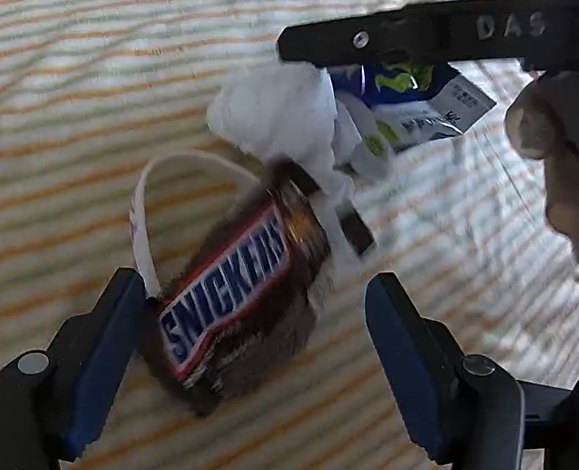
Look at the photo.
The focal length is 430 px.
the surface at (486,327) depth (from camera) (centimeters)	19.1
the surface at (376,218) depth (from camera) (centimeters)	18.6
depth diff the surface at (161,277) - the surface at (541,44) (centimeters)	4.3
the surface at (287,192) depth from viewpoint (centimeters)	13.9
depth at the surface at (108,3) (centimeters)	17.0
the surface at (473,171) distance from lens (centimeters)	22.6
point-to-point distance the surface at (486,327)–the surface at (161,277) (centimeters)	14.9
